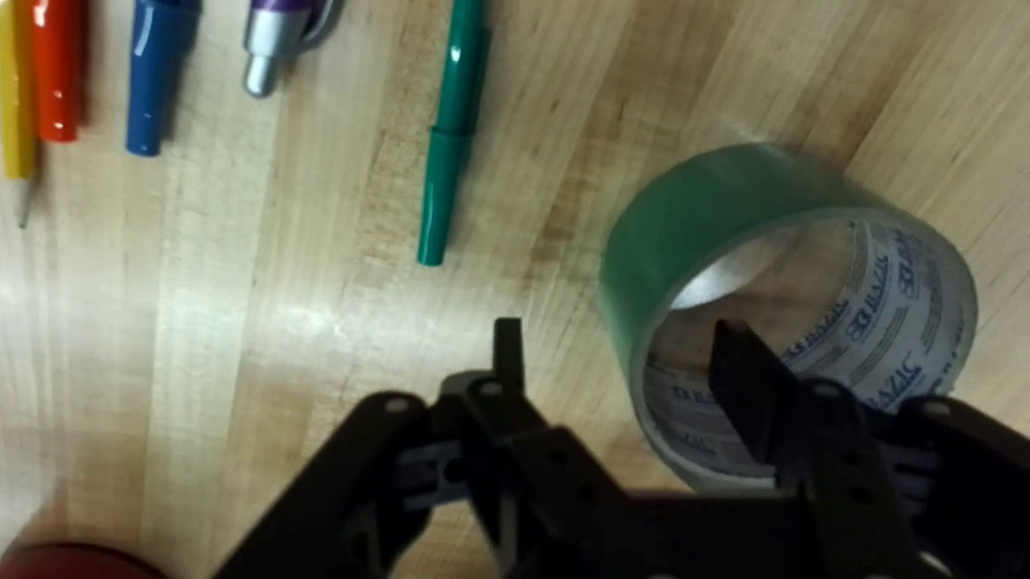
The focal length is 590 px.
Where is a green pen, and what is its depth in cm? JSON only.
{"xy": [470, 34], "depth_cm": 14.7}
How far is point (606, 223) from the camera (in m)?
0.179
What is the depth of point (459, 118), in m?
0.155
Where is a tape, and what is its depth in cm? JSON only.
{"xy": [827, 292], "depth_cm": 19.1}
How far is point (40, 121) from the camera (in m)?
0.152
